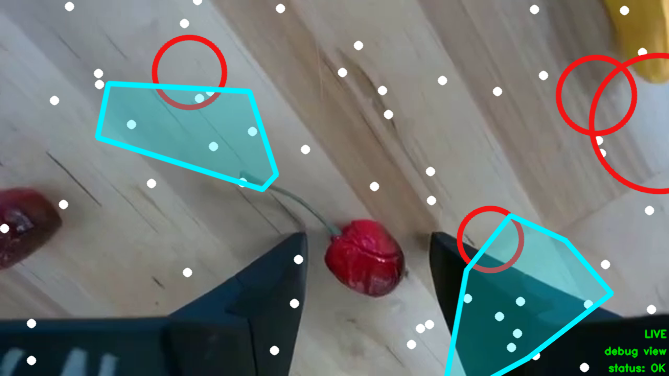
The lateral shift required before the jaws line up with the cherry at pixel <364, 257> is 0.4 cm left.
